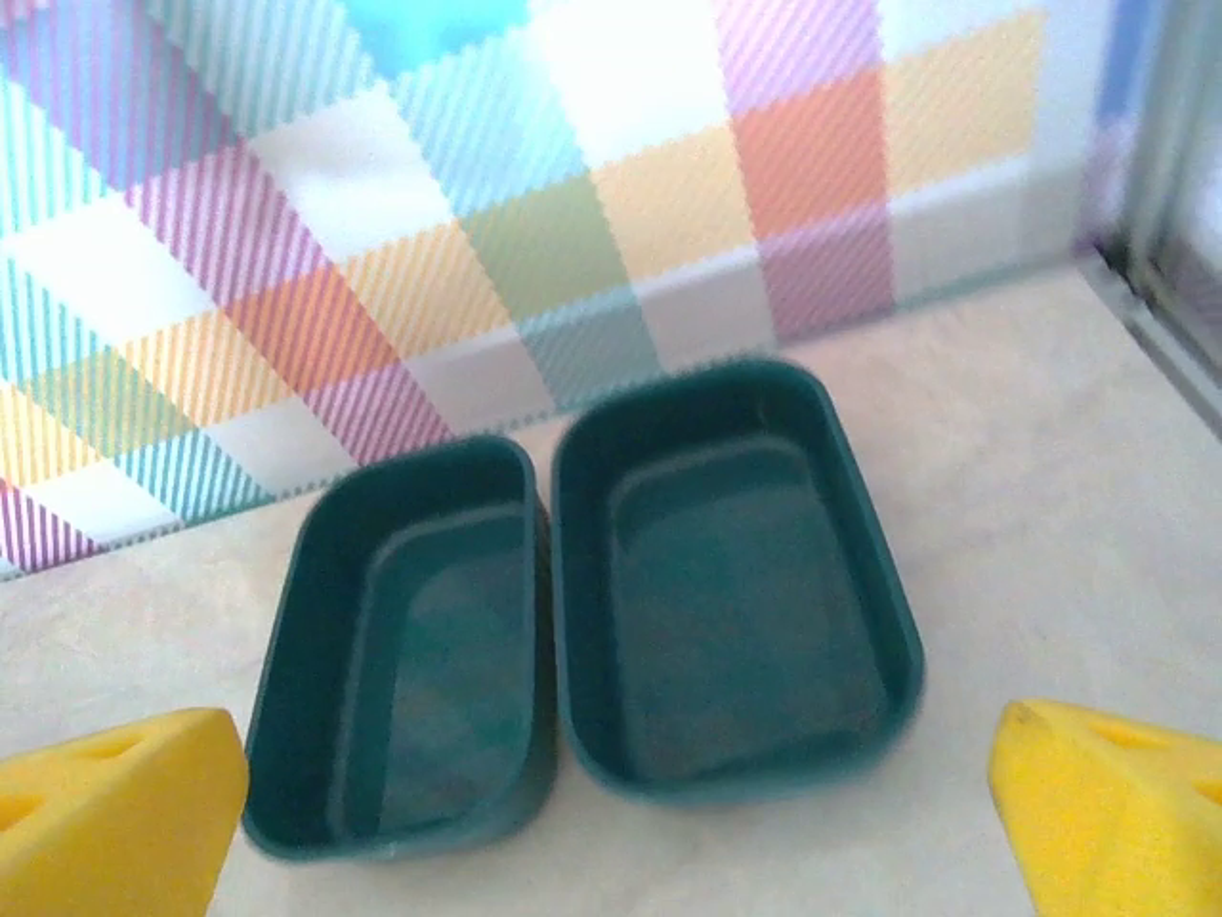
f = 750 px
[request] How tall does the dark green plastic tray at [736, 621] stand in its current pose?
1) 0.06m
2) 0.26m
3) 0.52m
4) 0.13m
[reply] 1
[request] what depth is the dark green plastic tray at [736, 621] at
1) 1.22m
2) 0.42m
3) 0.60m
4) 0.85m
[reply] 2
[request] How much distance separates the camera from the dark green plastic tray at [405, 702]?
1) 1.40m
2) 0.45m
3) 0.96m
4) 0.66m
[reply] 2
